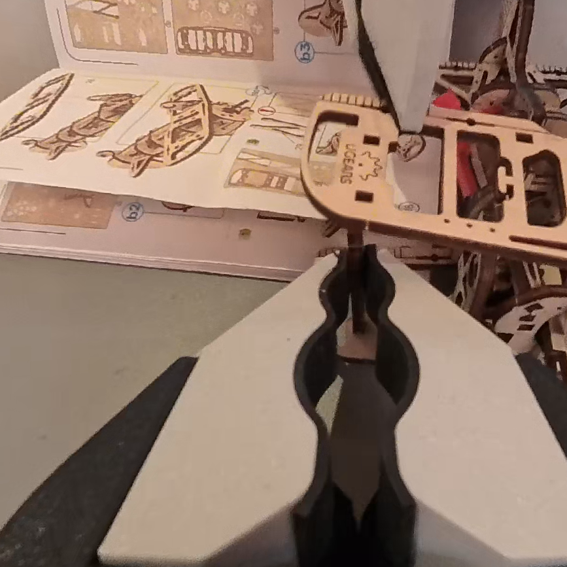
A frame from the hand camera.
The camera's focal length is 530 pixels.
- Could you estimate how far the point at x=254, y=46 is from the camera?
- 21.9 centimeters
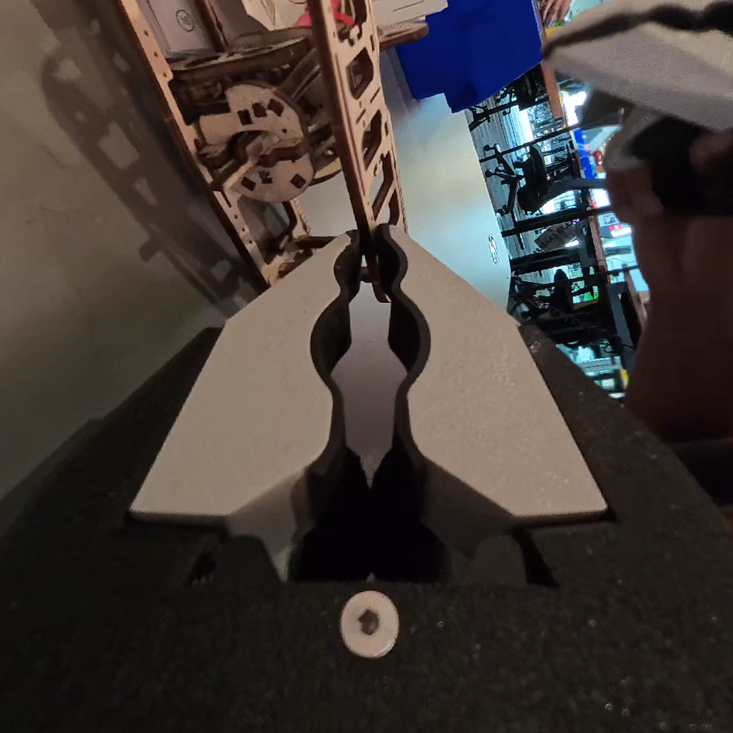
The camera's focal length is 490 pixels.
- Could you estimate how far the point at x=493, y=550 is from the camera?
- 6.4 centimeters
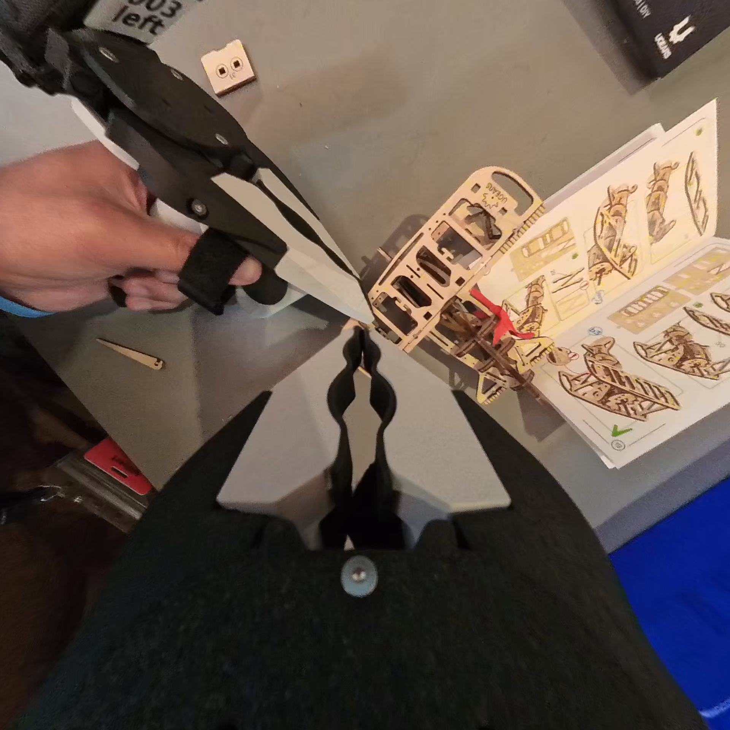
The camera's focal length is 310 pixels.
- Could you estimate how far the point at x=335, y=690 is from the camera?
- 3.9 centimeters
